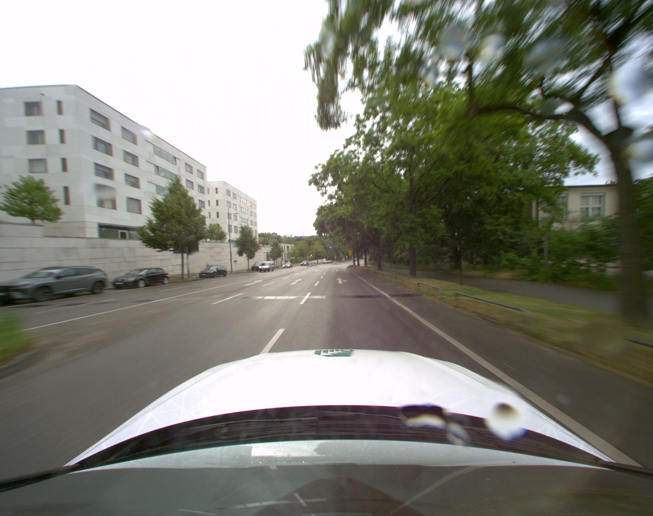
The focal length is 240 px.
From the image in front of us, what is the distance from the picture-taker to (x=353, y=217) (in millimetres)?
13712

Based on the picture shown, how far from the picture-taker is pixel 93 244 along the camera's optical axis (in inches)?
858

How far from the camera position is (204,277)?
27989 mm

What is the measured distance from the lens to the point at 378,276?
2046 cm

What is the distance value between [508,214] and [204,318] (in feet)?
57.8

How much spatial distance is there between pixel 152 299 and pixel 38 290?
5.44 m

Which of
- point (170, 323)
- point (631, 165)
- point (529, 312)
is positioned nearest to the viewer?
point (631, 165)

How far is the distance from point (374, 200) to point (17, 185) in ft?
103

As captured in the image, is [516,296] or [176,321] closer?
[176,321]

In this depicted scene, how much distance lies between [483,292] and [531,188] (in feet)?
44.8

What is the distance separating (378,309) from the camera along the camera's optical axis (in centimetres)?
768

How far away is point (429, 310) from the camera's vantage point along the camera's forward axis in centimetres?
730

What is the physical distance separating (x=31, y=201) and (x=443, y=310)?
108 ft

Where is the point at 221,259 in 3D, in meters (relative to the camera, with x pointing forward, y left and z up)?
(46.55, 20.82, -0.64)

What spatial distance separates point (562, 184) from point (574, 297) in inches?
660

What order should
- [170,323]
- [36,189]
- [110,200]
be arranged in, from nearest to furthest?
[170,323] → [36,189] → [110,200]

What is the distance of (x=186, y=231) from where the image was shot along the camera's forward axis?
23.1 meters

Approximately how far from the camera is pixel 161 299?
11.3 meters

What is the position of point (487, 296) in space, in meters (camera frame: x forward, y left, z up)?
(8.70, -5.56, -1.40)

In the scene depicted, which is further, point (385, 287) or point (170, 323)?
point (385, 287)

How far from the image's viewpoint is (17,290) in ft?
35.9

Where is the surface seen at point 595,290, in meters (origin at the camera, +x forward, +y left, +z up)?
(8.58, -9.30, -1.17)

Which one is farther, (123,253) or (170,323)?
(123,253)
